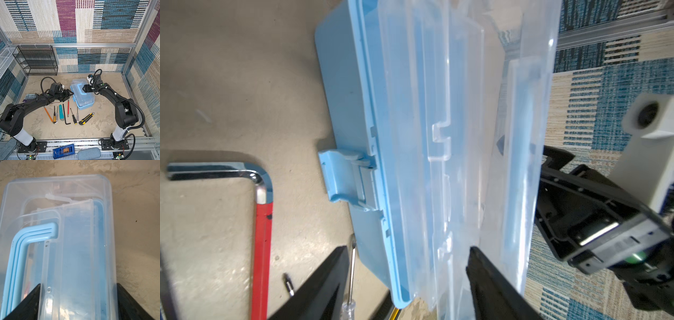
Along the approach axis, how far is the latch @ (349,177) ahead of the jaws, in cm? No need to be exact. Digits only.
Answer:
7
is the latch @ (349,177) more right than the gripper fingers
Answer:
No.
